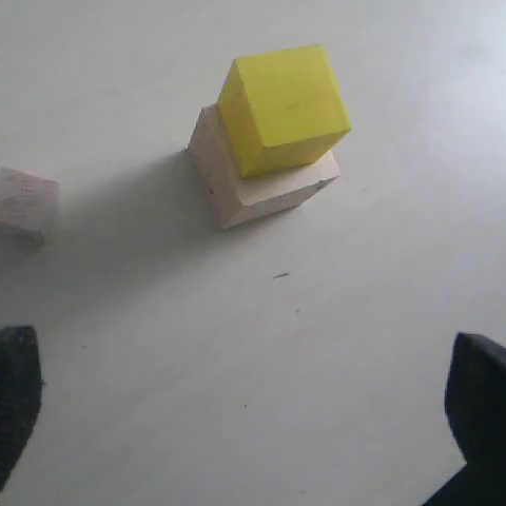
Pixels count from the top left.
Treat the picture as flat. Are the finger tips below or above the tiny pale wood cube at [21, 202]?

In the picture, the finger tips are below the tiny pale wood cube at [21, 202].

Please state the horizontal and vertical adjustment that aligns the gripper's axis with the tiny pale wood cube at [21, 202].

The in-plane displacement from the gripper axis to the tiny pale wood cube at [21, 202] amounts to 0.155 meters left and 0.037 meters down.

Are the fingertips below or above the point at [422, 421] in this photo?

The fingertips appear above the point at [422, 421] in the photo.

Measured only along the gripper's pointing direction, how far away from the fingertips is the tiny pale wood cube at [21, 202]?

Along the tool axis, the tiny pale wood cube at [21, 202] sits beyond the tool tip by 0.241 meters.

